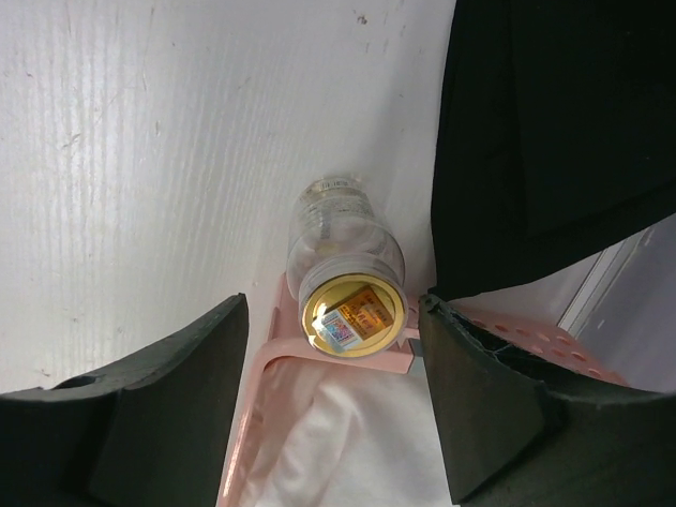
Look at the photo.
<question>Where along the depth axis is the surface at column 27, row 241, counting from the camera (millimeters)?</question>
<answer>Its depth is about 227 millimeters.</answer>
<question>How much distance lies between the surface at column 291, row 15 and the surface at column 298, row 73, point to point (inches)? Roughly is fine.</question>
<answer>About 1 inch apart.</answer>
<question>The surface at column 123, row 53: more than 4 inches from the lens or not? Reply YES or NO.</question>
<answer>YES</answer>
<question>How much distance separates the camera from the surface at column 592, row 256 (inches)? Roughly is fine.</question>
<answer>I'd say 10 inches.</answer>
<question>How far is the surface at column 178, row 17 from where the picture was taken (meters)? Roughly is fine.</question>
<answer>The camera is 0.19 meters from the surface at column 178, row 17.</answer>
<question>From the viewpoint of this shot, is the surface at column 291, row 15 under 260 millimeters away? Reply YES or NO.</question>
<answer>YES</answer>
